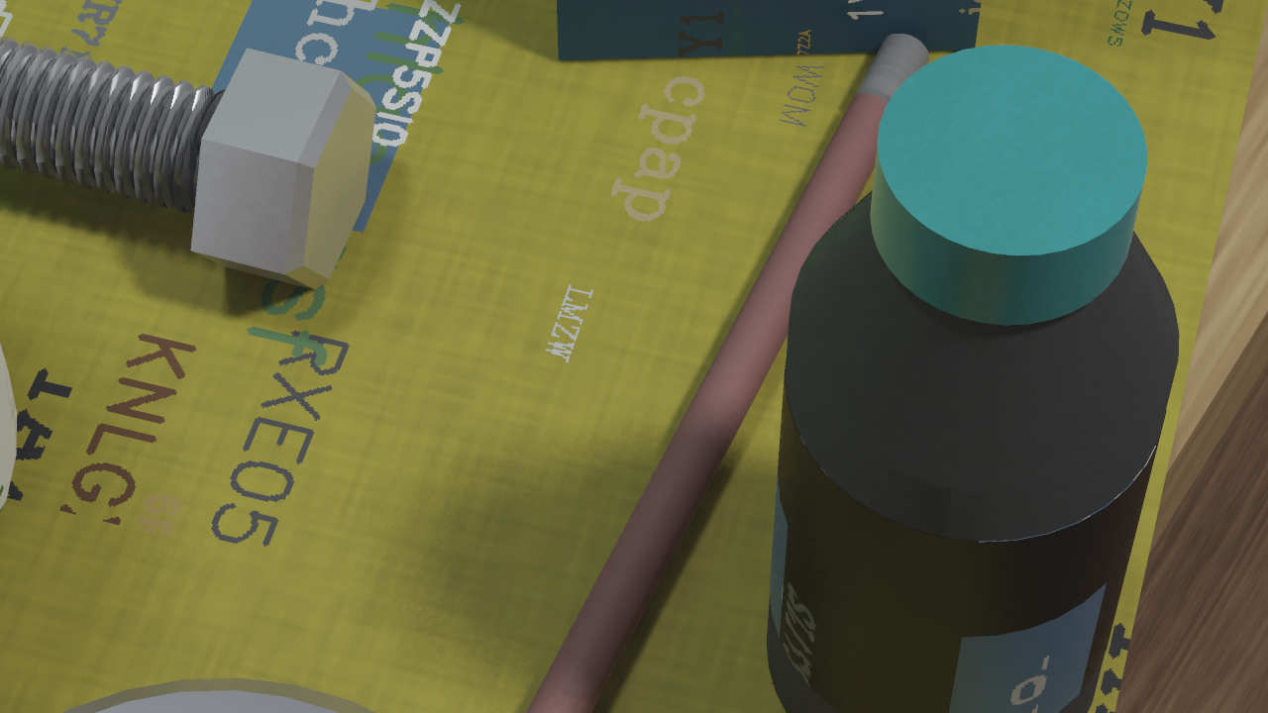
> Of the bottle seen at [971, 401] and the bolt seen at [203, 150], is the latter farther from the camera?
Yes
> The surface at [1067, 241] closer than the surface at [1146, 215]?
Yes
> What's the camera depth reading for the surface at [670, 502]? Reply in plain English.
In this image, the depth of the surface at [670, 502] is roughly 44.4 cm.
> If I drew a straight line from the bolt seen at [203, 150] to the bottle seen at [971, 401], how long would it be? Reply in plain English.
The bottle seen at [971, 401] lies at a distance from the bolt seen at [203, 150] of about 14.4 cm.
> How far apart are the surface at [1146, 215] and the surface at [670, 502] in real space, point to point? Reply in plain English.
The direct distance between the surface at [1146, 215] and the surface at [670, 502] works out to 9.4 cm.
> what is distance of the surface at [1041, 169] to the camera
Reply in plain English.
Seen from the camera, the surface at [1041, 169] lies at a depth of 34.5 cm.
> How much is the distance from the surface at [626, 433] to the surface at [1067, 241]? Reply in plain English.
Straight-line distance, the surface at [626, 433] to the surface at [1067, 241]: 13.2 cm.
